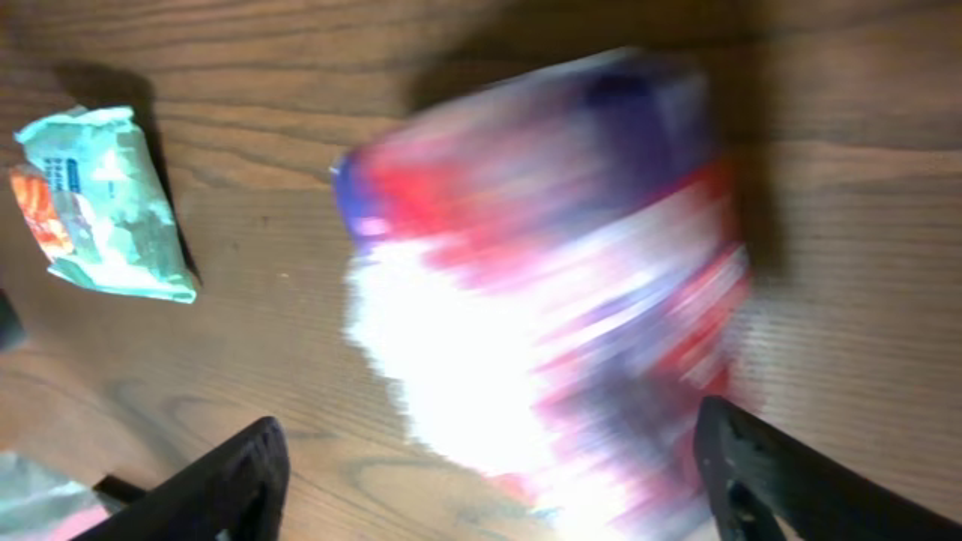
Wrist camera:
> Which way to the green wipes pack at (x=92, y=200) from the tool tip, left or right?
left
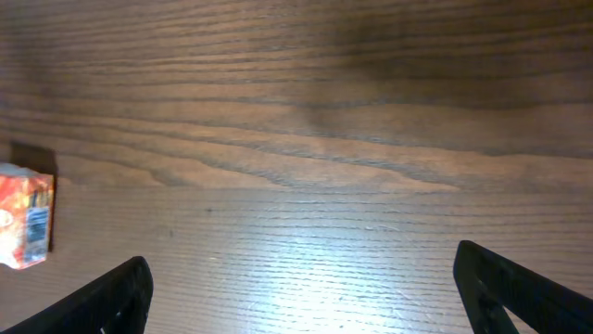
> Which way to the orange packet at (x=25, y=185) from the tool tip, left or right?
left
